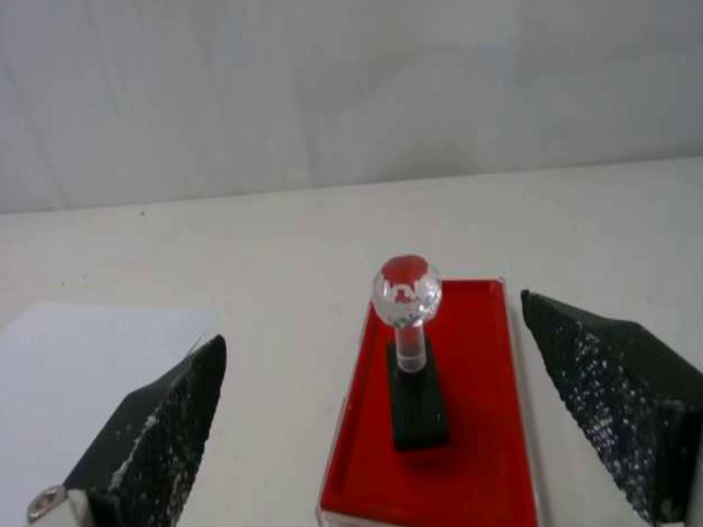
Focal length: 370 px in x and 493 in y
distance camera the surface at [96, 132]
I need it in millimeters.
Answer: 496 mm
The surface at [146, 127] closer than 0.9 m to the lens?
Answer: Yes
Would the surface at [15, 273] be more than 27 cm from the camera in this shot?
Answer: Yes
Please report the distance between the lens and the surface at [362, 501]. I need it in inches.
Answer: 6.8 in
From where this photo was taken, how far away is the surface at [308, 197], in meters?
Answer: 0.453 m
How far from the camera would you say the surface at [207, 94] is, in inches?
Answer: 17.2 in
